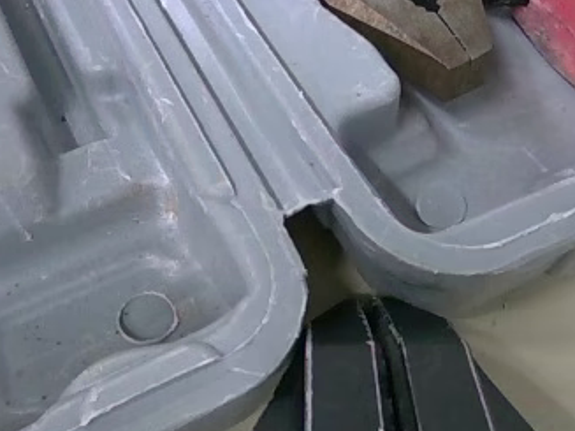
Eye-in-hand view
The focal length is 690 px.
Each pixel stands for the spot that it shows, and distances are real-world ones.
est. distance point (65,150) to point (326,171) ... 41 millimetres
point (461,243) camera distance ... 84 millimetres
direct distance point (424,67)–point (53,324) ... 66 millimetres
point (382,310) depth estimate ... 94 millimetres
